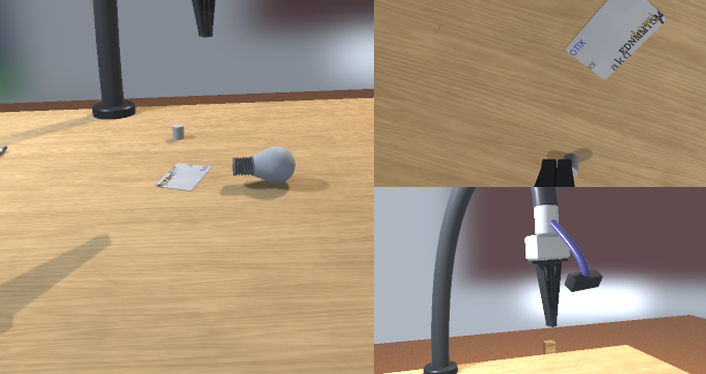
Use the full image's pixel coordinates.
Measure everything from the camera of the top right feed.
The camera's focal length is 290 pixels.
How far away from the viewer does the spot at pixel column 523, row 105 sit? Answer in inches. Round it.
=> 13 inches.
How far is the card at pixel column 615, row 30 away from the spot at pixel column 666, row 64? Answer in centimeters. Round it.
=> 6 centimeters.
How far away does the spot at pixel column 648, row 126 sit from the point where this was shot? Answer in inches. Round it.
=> 13 inches.
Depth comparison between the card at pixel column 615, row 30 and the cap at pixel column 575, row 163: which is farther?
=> The cap.
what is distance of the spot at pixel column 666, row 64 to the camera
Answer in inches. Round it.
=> 11 inches.
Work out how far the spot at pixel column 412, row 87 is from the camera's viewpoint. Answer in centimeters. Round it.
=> 35 centimeters.
